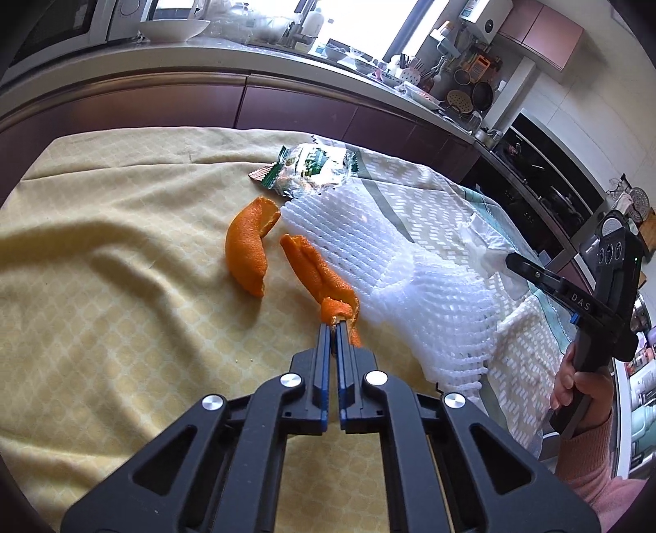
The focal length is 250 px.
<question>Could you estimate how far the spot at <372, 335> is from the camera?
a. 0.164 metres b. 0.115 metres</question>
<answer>a. 0.164 metres</answer>
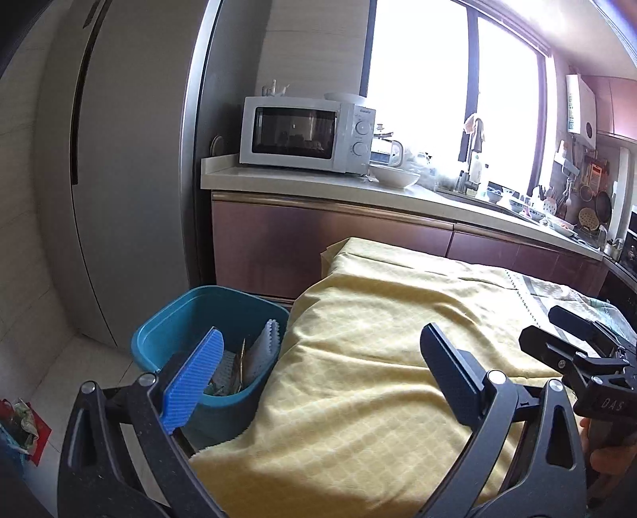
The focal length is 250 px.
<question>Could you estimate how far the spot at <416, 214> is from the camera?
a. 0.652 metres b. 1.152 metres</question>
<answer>a. 0.652 metres</answer>
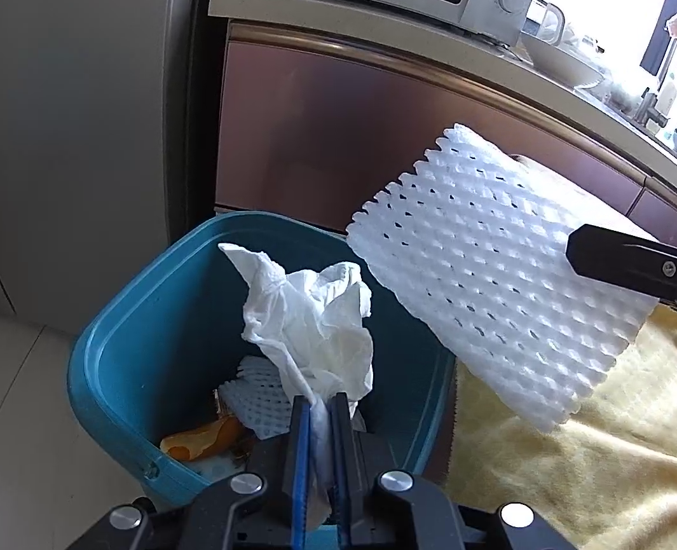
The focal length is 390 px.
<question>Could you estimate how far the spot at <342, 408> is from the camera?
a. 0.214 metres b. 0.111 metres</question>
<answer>b. 0.111 metres</answer>
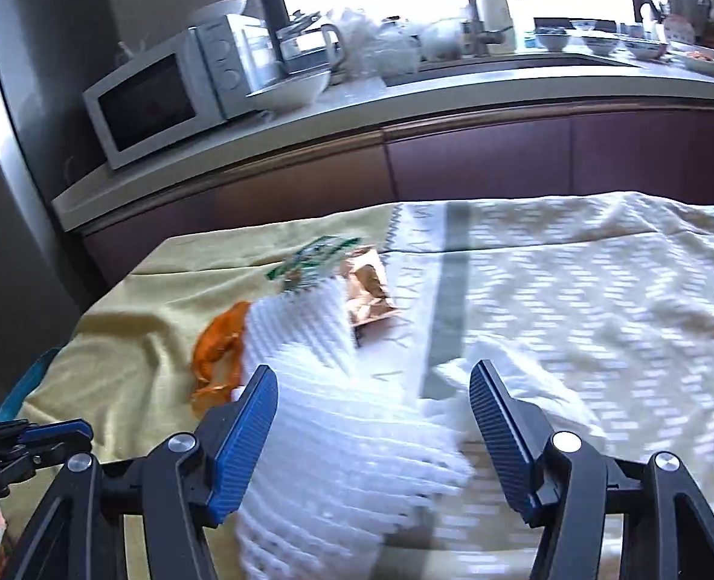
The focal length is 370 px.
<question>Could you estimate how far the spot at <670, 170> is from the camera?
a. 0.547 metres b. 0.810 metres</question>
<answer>a. 0.547 metres</answer>
